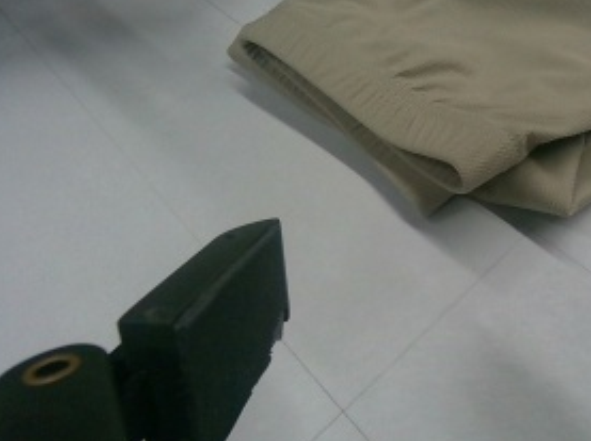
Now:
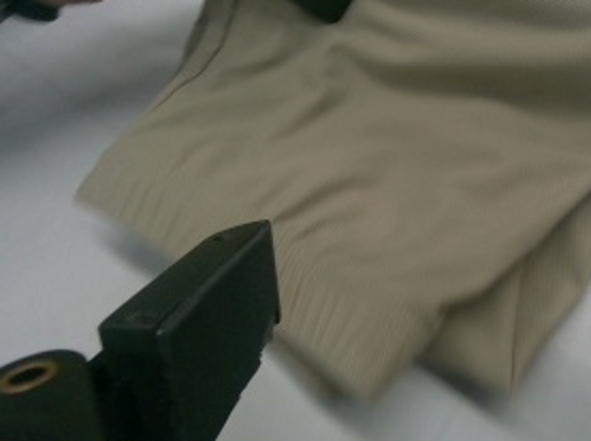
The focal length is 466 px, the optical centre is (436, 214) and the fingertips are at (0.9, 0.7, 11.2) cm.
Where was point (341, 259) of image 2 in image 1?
[449, 105]
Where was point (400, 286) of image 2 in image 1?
[495, 123]
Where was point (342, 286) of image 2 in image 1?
[450, 116]
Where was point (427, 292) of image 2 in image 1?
[516, 130]
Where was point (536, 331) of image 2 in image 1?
[588, 193]
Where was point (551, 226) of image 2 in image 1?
out of view
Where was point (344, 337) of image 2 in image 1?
[452, 142]
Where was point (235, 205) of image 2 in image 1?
[369, 59]
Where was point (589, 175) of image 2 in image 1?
out of view
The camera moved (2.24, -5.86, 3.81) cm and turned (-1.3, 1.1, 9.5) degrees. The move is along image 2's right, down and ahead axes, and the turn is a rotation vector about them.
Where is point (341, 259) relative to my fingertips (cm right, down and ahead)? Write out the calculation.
Match in image 1: (449, 105)
Lens distortion: small
Without the rotation = (449, 105) rotated by (1.3, -1.1, -9.5) degrees = (421, 94)
Parallax in y = 94 − 259 = -165 px
Pixels from centre = 94 − 214 = -120 px
Depth = (focal length × move down − pixels from centre × move ahead) / parallax = (466 × (-5.86) − (-120) × 3.81) / (-165) = (-2730.76 − (-457.2)) / (-165) = -2273.56 / (-165) = 13.8 cm
Right of the camera = (x − centre x) × depth / focal length = (341 − 436) × 13.8 / 466 = -2.8 cm
Down from the camera = (y − centre y) × depth / focal length = (259 − 214) × 13.8 / 466 = 1.3 cm
From the fingertips = (right, down, depth) − fingertips = (-2.8, 1.3, 13.8) − (0.9, 0.7, 11.2) = (-3.7, 0.6, 2.6) cm
Between the fingers? no
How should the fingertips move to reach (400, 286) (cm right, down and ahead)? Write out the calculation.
Match in image 1: (495, 123)
Lens distortion: small
Without the rotation = (495, 123) rotated by (1.3, -1.1, -9.5) degrees = (470, 104)
Parallax in y = 104 − 286 = -182 px
Pixels from centre = 104 − 214 = -110 px
Depth = (focal length × move down − pixels from centre × move ahead) / parallax = (466 × (-5.86) − (-110) × 3.81) / (-182) = (-2730.76 − (-419.1)) / (-182) = -2311.66 / (-182) = 12.7 cm
Right of the camera = (x − centre x) × depth / focal length = (400 − 436) × 12.7 / 466 = -1.0 cm
Down from the camera = (y − centre y) × depth / focal length = (286 − 214) × 12.7 / 466 = 2.0 cm
From the fingertips = (right, down, depth) − fingertips = (-1.0, 2.0, 12.7) − (0.9, 0.7, 11.2) = (-1.9, 1.3, 1.5) cm
Between the fingers? maybe
